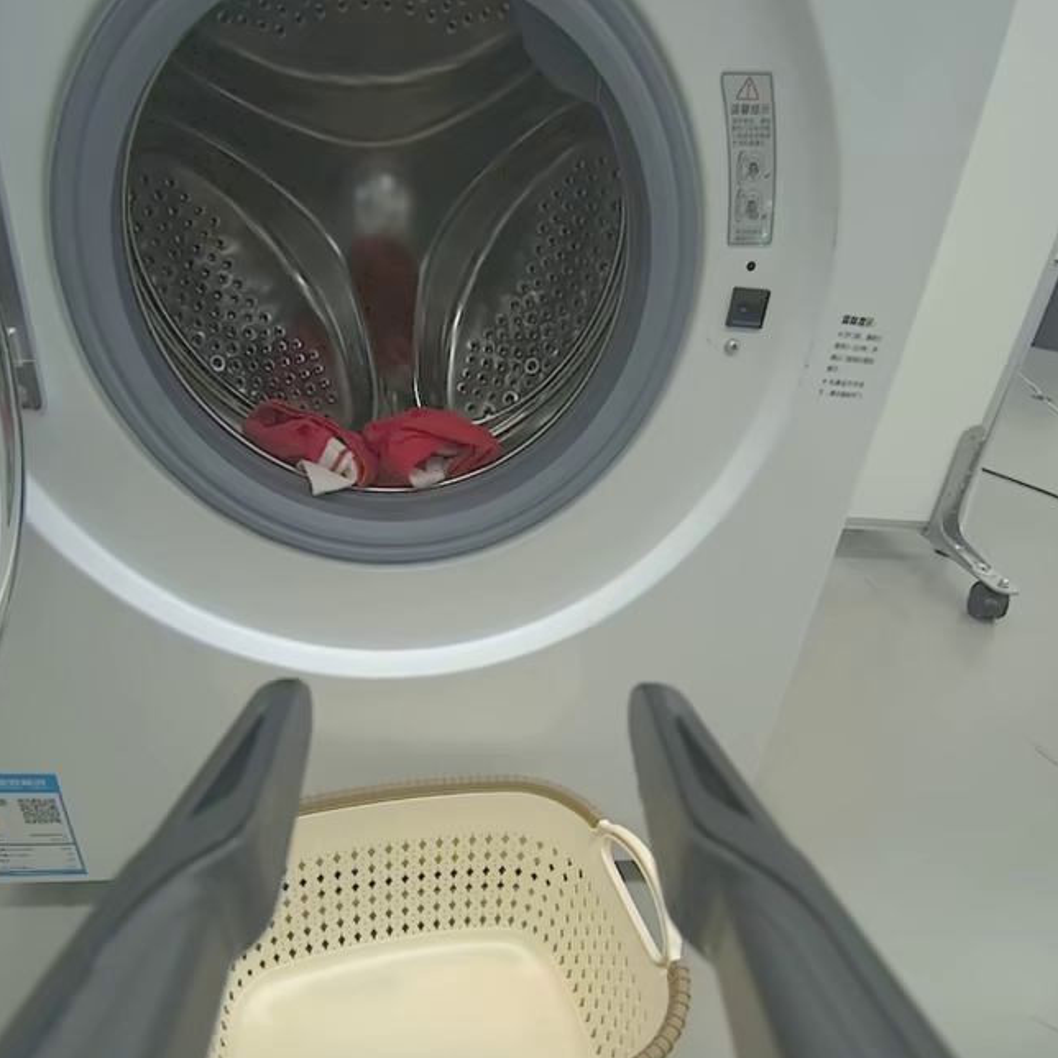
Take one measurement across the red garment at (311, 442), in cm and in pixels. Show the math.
Physical span ≈ 9.1 cm
Endpoints: (248, 419), (375, 465)
Span in the image = sqrt((375 - 248)^2 + (465 - 419)^2) = 135 px
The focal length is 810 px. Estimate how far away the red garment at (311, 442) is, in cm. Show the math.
Depth = focal length * physical span / span in the image = 810 * 9.1 / 135 = 54.6 cm
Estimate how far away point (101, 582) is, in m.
0.443
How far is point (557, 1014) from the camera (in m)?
0.528
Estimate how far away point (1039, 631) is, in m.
1.068
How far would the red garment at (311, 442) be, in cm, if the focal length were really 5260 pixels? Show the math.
Depth = focal length * physical span / span in the image = 5260 * 9.1 / 135 = 354.6 cm
